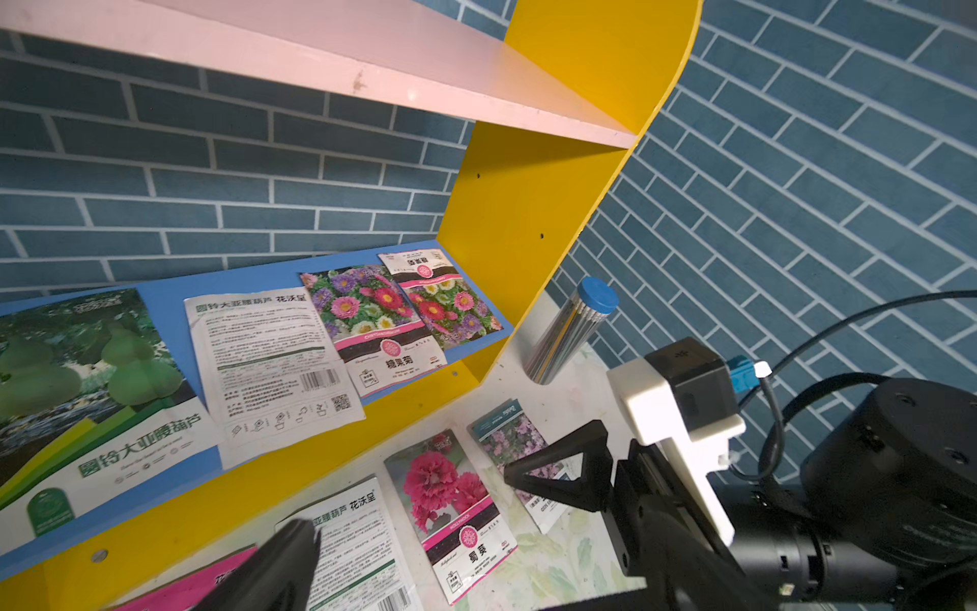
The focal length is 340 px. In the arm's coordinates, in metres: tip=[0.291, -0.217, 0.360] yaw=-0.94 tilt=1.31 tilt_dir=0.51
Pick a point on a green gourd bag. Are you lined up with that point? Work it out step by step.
Green gourd bag: at (89, 381)
Going straight down, the gripper lands: below the picture
Error right in the picture ≈ -0.224 m
Error up in the picture ≈ 0.125 m
Picture right, in the arm's axes = (cos(yaw), sin(yaw)) = (cos(-0.94), sin(-0.94)) = (0.590, -0.808)
Picture up, in the arm's axes = (-sin(yaw), cos(yaw)) = (0.808, 0.590)
Move = error right × picture right + error up × picture up = -0.224 × (0.590, -0.808) + 0.125 × (0.808, 0.590) = (-0.031, 0.255) m
New position = tip + move = (0.291, -0.217) + (-0.031, 0.255) = (0.260, 0.038) m
Length of the move = √((-0.031)² + 0.255²) = 0.257 m
Lined up (within 0.02 m)? 0.257 ≥ 0.02, so no
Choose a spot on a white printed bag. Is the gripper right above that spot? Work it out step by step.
White printed bag: at (270, 359)
Going straight down, the gripper lands: below the picture
Error right in the picture ≈ -0.122 m
Error up in the picture ≈ 0.178 m
Picture right, in the arm's axes = (cos(yaw), sin(yaw)) = (cos(-0.94), sin(-0.94)) = (0.590, -0.808)
Picture up, in the arm's axes = (-sin(yaw), cos(yaw)) = (0.808, 0.590)
Move = error right × picture right + error up × picture up = -0.122 × (0.590, -0.808) + 0.178 × (0.808, 0.590) = (0.072, 0.204) m
New position = tip + move = (0.291, -0.217) + (0.072, 0.204) = (0.363, -0.013) m
Length of the move = √(0.072² + 0.204²) = 0.216 m
Lined up (within 0.02 m)? 0.216 ≥ 0.02, so no
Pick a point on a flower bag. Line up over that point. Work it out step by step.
Flower bag: at (370, 322)
Going straight down, the gripper lands: below the picture
Error right in the picture ≈ -0.047 m
Error up in the picture ≈ 0.255 m
Picture right, in the arm's axes = (cos(yaw), sin(yaw)) = (cos(-0.94), sin(-0.94)) = (0.590, -0.808)
Picture up, in the arm's axes = (-sin(yaw), cos(yaw)) = (0.808, 0.590)
Move = error right × picture right + error up × picture up = -0.047 × (0.590, -0.808) + 0.255 × (0.808, 0.590) = (0.178, 0.188) m
New position = tip + move = (0.291, -0.217) + (0.178, 0.188) = (0.469, -0.029) m
Length of the move = √(0.178² + 0.188²) = 0.259 m
Lined up before moving (within 0.02 m)? 0.259 ≥ 0.02, so no
